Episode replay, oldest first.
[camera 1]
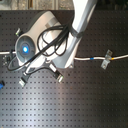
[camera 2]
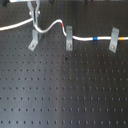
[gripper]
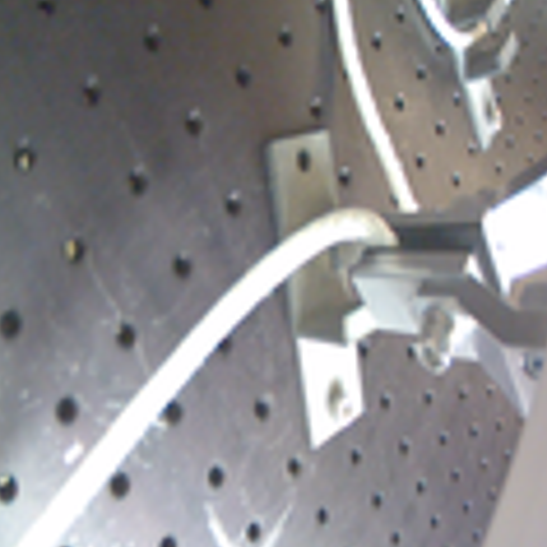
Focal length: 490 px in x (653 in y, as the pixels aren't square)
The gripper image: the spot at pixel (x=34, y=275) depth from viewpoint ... 12.6 cm
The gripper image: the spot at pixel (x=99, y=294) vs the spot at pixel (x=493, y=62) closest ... the spot at pixel (x=99, y=294)
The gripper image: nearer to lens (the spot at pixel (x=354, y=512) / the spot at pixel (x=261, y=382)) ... the spot at pixel (x=261, y=382)
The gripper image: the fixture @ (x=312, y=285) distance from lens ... 18.5 cm
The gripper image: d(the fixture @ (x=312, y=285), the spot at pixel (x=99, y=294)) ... 8.1 cm
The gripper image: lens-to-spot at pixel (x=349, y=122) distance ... 20.1 cm
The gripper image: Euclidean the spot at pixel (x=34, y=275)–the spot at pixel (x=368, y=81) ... 15.1 cm
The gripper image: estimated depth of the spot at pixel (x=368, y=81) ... 20.9 cm
